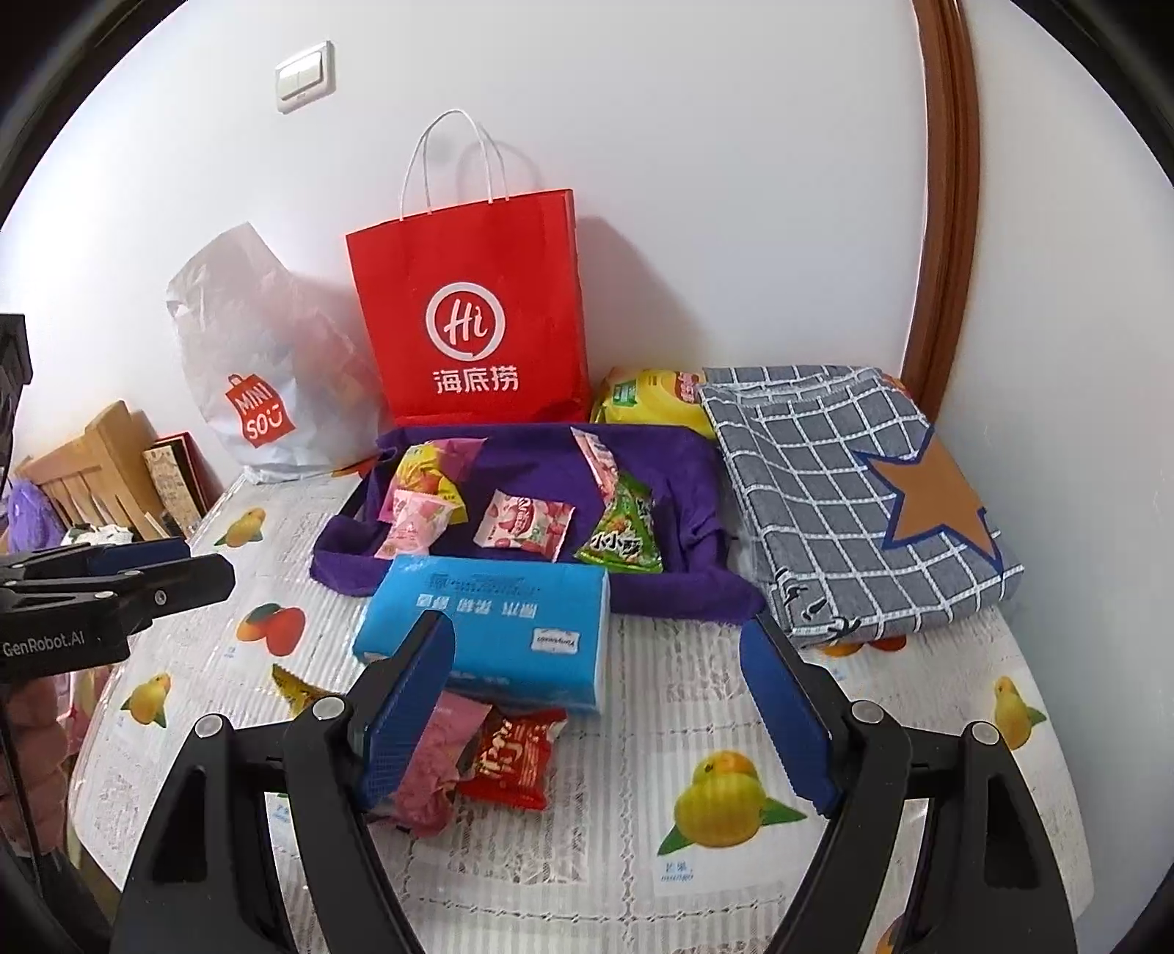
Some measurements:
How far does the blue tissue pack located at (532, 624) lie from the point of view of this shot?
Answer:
approximately 25.2 cm
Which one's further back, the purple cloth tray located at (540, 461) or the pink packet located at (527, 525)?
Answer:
the purple cloth tray
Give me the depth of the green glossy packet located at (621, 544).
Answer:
approximately 33.9 cm
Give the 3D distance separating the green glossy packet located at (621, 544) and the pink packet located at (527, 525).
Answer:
approximately 8.5 cm
